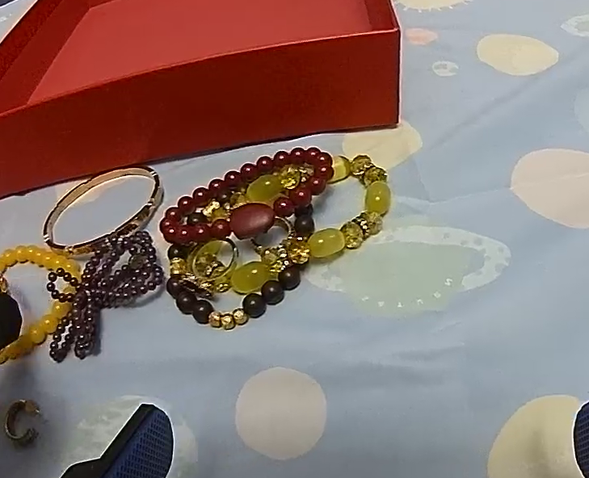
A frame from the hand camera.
measured depth of the spot at x=147, y=345 (millimeters): 176
deeper of the spot at x=332, y=470 and the spot at x=490, y=98: spot at x=490, y=98
more remote of the spot at x=293, y=220 and the spot at x=178, y=452: spot at x=293, y=220
the spot at x=180, y=81 observed depth (millimeters): 200
the spot at x=559, y=270 depth from viewpoint (millimeters): 163
